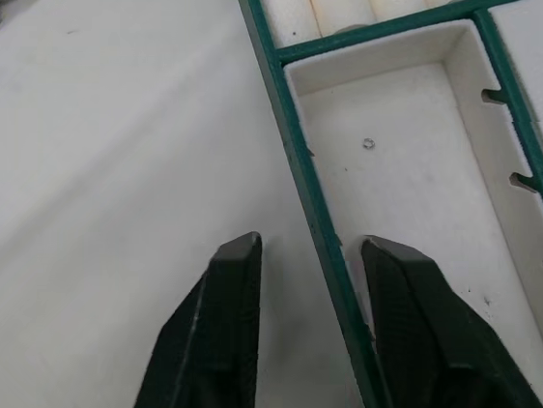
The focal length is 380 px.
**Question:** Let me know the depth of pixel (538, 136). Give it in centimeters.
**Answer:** 8.4cm

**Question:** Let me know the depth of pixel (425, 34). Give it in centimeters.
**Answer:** 9.2cm

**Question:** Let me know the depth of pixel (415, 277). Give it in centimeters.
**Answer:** 7.0cm

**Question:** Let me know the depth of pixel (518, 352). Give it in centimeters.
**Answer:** 9.4cm

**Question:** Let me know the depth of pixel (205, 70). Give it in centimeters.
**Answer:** 11.3cm

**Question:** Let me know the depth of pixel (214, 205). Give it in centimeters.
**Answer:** 10.7cm

